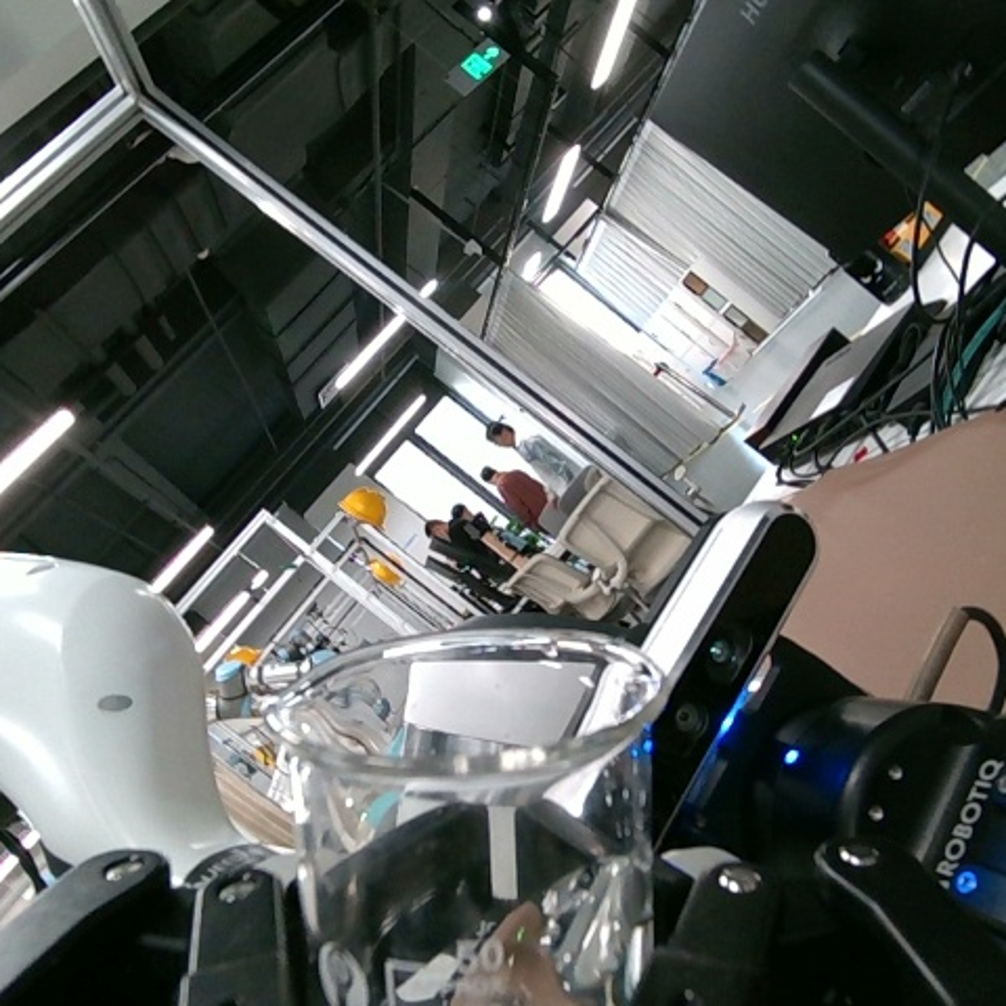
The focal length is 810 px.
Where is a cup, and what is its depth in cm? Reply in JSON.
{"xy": [470, 766], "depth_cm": 9.4}
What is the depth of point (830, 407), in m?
1.026
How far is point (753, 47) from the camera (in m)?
0.833
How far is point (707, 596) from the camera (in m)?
0.215
